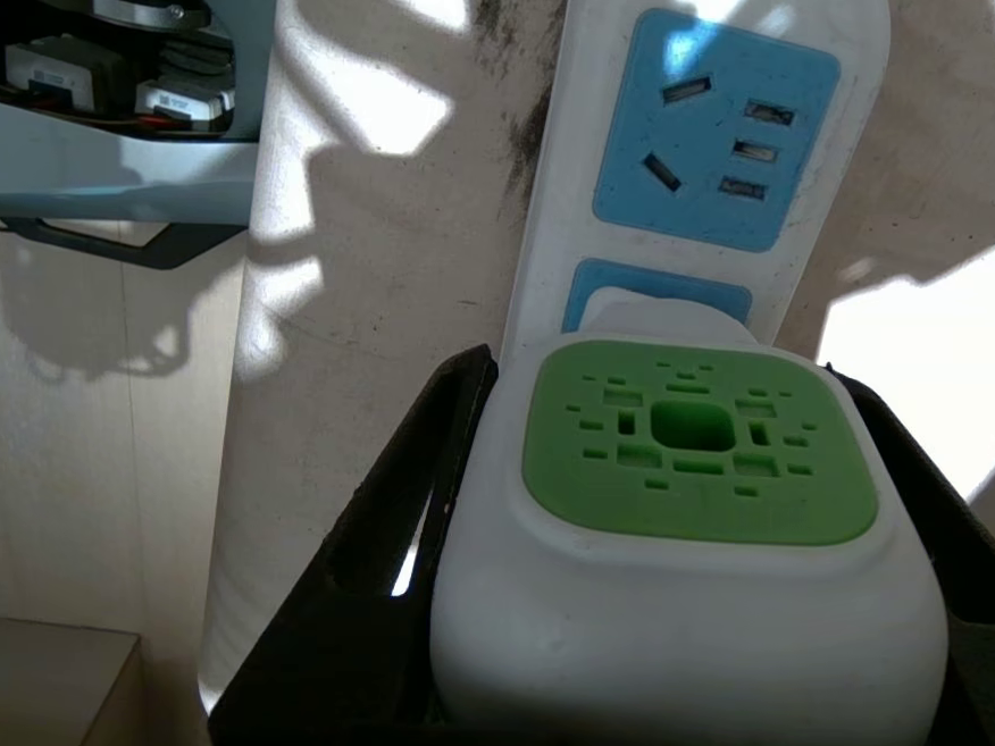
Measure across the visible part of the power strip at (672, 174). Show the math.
True size ~ 5.2 cm
Endpoints: (542, 149), (829, 204)
Size in the image = sqrt((829 - 542)**2 + (204 - 149)**2) = 292 px
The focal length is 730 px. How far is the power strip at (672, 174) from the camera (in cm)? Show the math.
Depth = focal length * true size / size in the image = 730 * 5.2 / 292 = 13.0 cm
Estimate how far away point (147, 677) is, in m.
1.373
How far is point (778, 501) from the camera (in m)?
0.078
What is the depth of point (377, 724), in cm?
6.6
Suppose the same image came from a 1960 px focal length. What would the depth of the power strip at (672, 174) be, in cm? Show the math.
Depth = focal length * true size / size in the image = 1960 * 5.2 / 292 = 34.9 cm
